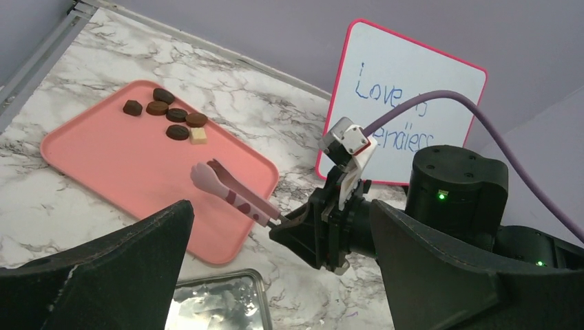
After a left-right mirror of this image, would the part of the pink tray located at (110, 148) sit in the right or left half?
right
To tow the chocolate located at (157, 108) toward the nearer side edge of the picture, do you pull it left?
yes
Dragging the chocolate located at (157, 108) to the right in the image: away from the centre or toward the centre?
toward the centre
